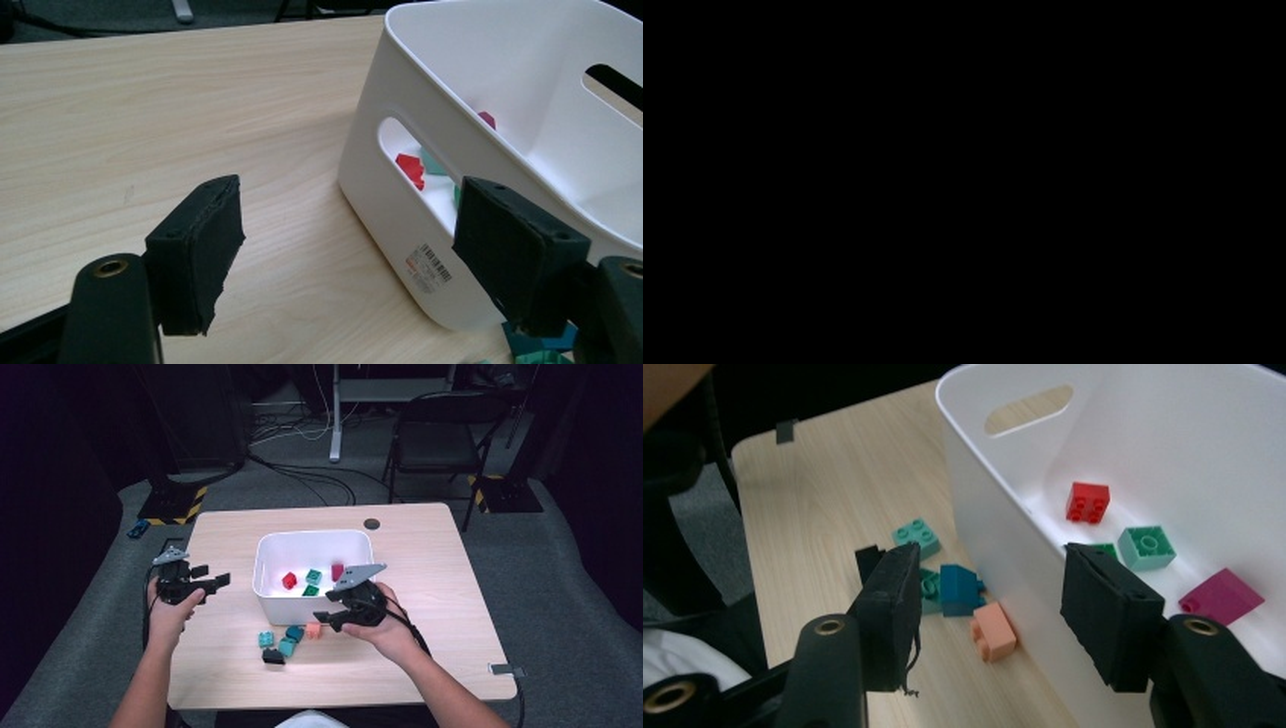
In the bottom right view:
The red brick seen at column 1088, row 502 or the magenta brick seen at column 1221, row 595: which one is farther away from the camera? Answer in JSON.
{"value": "red brick"}

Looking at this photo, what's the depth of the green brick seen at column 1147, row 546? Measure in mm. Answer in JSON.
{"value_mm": 277}

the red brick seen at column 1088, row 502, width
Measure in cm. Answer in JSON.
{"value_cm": 3.4}

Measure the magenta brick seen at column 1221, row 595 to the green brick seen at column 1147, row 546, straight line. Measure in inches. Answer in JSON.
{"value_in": 2.5}

